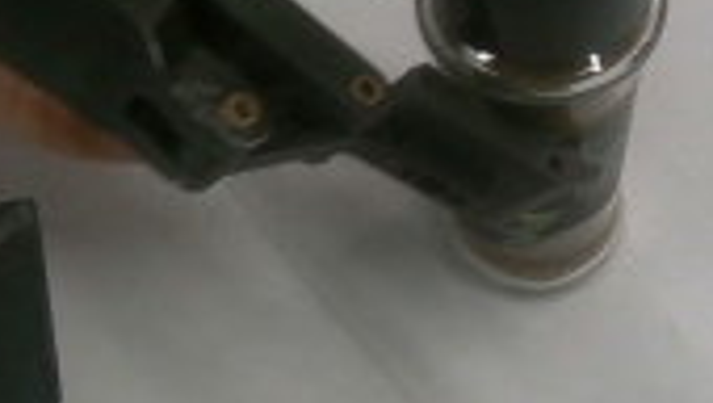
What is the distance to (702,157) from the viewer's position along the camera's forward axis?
218mm

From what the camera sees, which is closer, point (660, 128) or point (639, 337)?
point (639, 337)

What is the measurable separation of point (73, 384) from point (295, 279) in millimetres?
55

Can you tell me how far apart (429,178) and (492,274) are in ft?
0.195

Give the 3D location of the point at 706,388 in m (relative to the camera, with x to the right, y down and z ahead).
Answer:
(0.075, 0.040, 0.190)

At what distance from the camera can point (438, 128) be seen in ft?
0.476

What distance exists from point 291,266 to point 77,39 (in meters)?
0.107

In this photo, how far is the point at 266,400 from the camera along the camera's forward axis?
20.3 cm

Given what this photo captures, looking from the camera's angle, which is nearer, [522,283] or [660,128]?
[522,283]

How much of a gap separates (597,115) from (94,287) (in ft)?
0.430

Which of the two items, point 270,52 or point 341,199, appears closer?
point 270,52

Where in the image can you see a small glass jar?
(543, 94)

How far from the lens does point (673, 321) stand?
19.9 cm

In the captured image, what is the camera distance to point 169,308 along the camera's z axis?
0.717 feet

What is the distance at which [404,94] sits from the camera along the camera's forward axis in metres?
0.143

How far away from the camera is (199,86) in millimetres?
124

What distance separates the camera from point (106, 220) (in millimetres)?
233

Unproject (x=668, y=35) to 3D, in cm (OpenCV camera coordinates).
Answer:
(8.4, -4.5, 23.9)
